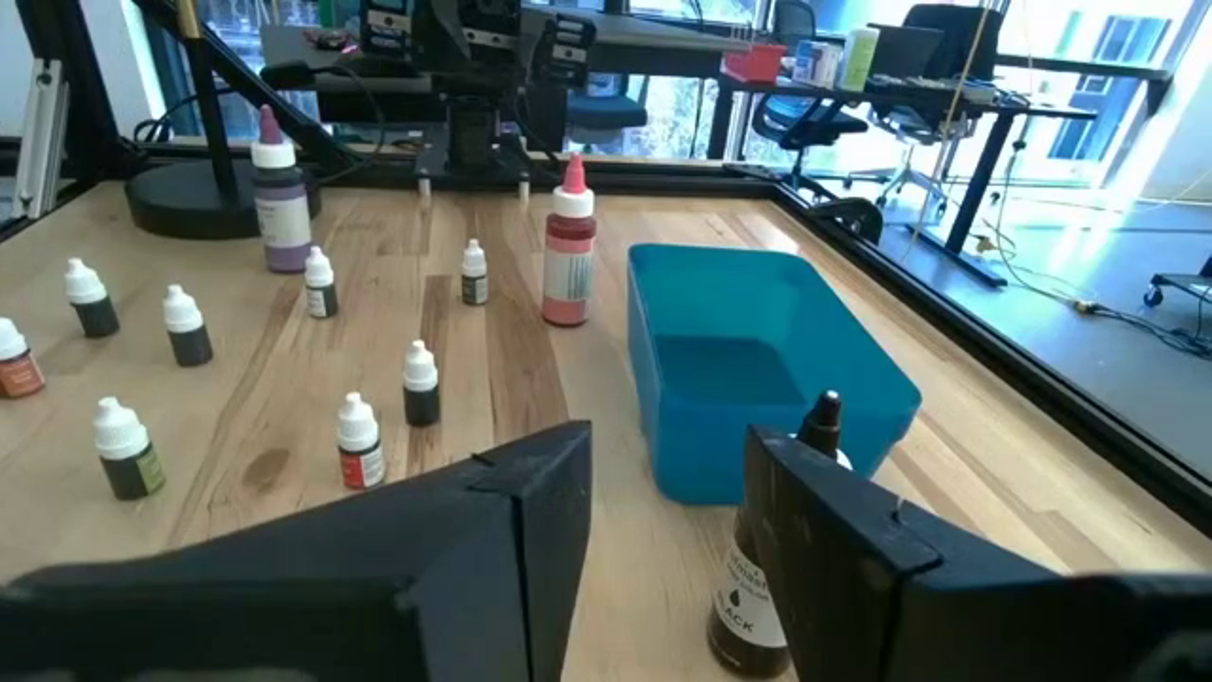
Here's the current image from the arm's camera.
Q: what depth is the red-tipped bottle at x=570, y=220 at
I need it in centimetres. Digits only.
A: 40.7
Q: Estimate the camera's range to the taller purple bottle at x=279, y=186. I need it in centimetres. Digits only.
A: 44.3
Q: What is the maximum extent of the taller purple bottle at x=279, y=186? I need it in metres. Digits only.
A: 0.119
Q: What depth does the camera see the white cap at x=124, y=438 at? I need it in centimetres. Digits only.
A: 26.0
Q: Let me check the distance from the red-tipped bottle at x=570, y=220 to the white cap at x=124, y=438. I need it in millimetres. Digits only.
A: 262
